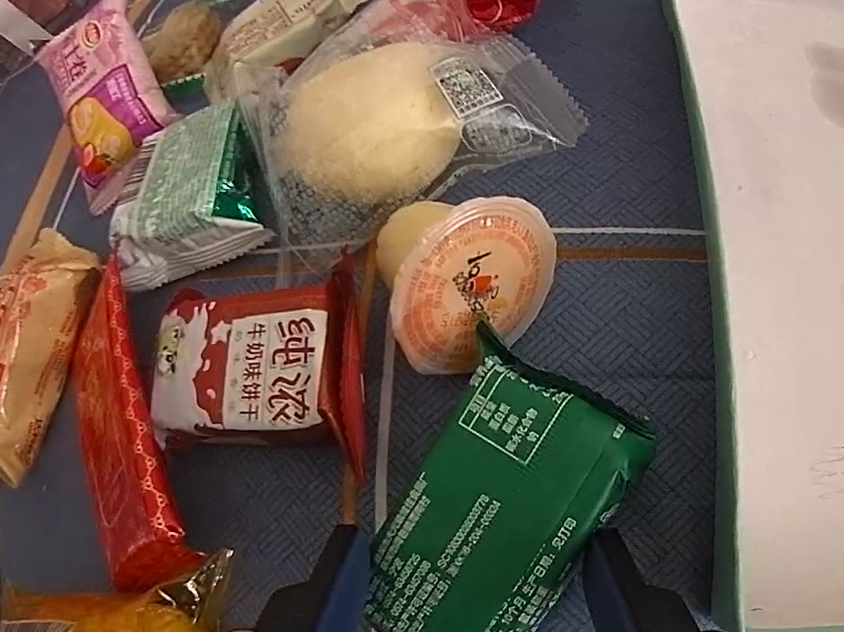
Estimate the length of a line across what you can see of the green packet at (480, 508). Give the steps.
True span ≈ 3.9 cm
Opposite edges: (420, 468), (573, 570)
Span in the image = √((573 − 420)² + (570 − 468)²) = 184 px
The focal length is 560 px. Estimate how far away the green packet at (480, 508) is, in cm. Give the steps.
Depth = focal length × true span ÷ span in the image = 560 × 3.9 ÷ 184 = 11.9 cm
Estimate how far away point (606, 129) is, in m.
0.16
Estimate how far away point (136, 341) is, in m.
0.18
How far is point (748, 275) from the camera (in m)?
0.14
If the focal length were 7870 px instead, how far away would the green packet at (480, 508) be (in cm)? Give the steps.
Depth = focal length × true span ÷ span in the image = 7870 × 3.9 ÷ 184 = 166.8 cm
